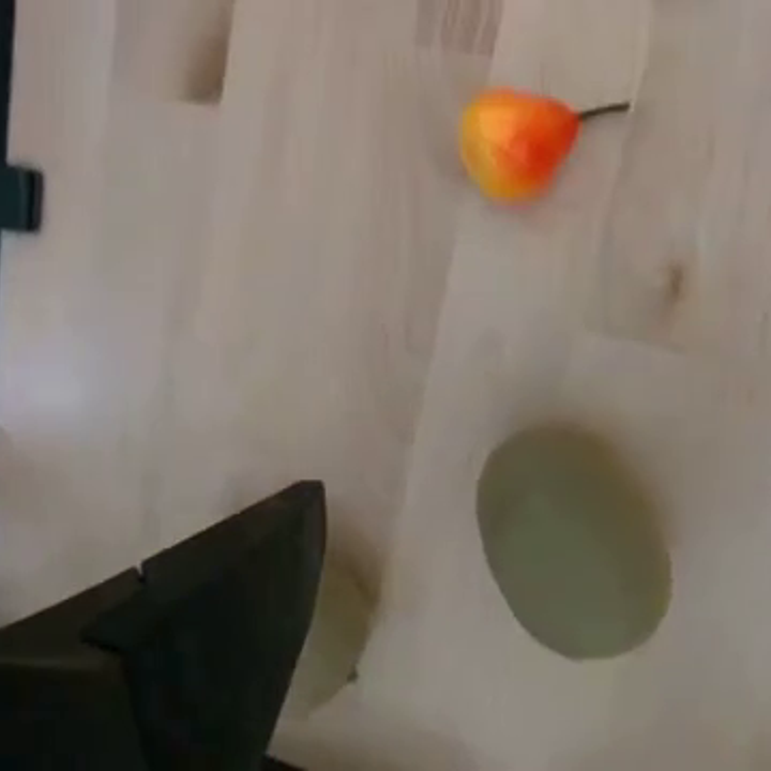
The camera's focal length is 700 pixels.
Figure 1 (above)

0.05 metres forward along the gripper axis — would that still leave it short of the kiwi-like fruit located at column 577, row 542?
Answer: yep
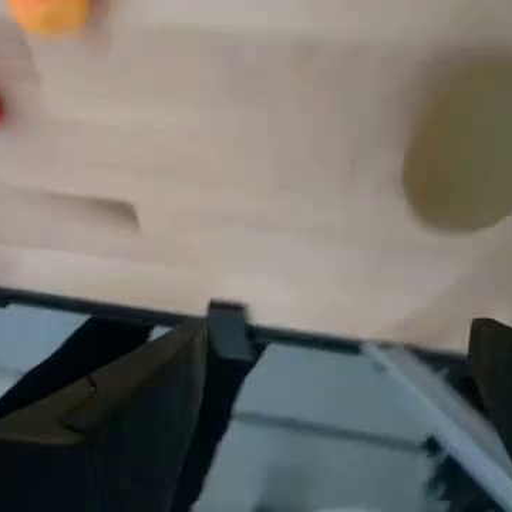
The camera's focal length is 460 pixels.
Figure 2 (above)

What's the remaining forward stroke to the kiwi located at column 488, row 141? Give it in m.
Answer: about 0.125 metres
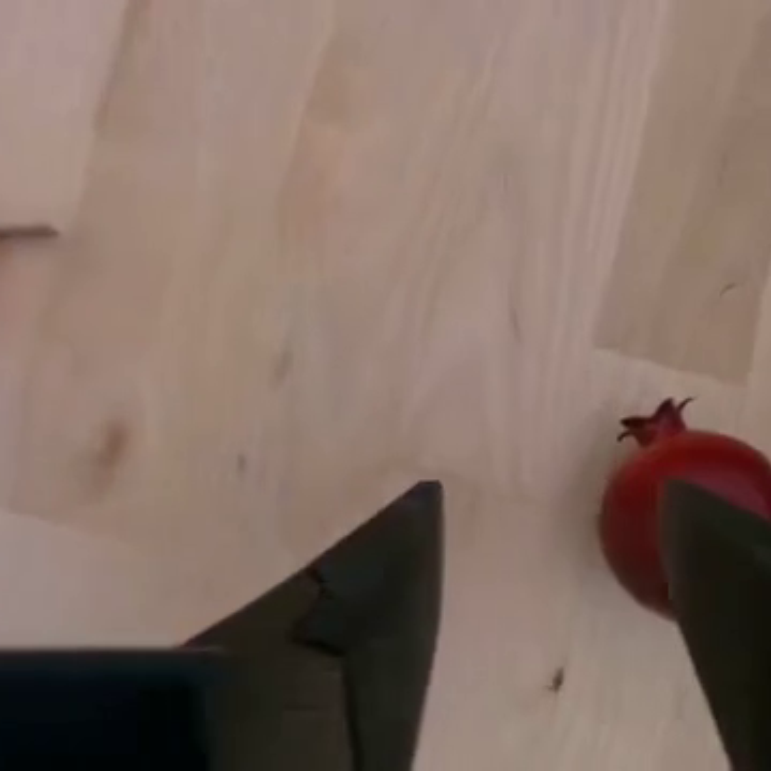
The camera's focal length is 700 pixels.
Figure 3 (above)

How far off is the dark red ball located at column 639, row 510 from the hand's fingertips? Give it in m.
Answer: about 0.061 metres
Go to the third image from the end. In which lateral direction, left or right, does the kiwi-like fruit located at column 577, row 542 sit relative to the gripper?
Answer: right
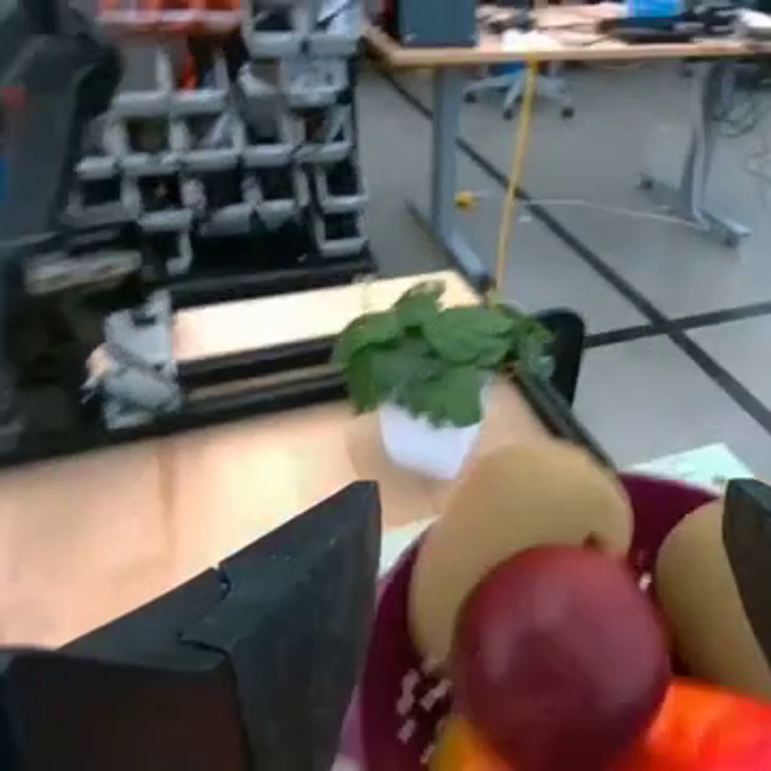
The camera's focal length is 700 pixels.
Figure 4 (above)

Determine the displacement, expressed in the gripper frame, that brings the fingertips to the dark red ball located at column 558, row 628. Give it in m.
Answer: 0.004 metres to the right, 0.036 metres down and 0.016 metres forward
